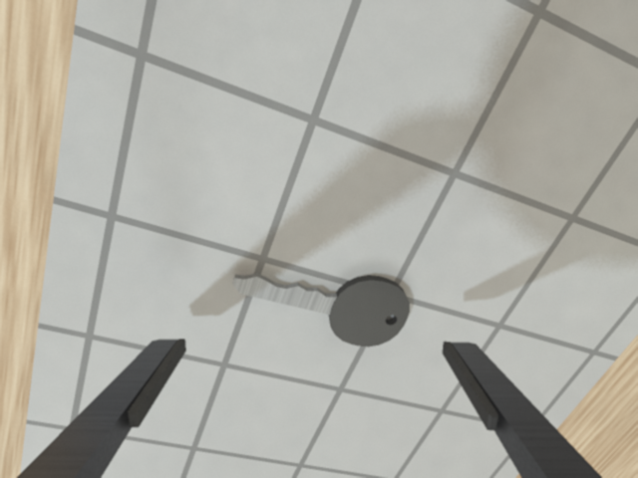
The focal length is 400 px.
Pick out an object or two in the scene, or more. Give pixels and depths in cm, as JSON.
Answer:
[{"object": "key", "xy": [343, 307], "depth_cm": 12.8}]

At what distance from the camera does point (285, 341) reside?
13.6 cm

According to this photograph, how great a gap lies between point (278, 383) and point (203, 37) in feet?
0.37

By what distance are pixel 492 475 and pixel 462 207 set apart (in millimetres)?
135

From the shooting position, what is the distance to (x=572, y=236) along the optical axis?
0.13 metres

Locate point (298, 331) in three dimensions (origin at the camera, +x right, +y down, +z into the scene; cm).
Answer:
(-0.7, 3.1, 13.5)

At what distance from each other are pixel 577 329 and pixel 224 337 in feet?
0.41

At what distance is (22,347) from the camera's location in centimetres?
13.0

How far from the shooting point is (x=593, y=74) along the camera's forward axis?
0.11m

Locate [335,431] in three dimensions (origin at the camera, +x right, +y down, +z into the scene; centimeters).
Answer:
(0.6, 7.6, 15.8)

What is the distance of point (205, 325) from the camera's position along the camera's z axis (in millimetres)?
130

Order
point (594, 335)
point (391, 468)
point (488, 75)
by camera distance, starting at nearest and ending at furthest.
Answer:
point (488, 75), point (594, 335), point (391, 468)

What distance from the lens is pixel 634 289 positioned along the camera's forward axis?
0.462 feet

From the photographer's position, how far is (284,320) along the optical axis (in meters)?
0.13

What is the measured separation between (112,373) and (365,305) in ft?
0.29

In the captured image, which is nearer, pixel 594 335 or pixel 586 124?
pixel 586 124

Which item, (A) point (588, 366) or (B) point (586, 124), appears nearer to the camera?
(B) point (586, 124)

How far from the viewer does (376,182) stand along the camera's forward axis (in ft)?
0.38
